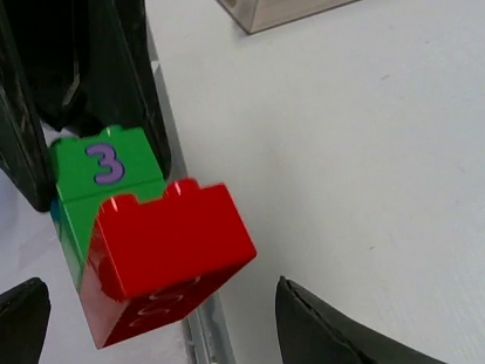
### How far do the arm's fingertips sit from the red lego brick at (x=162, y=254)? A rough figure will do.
6 centimeters

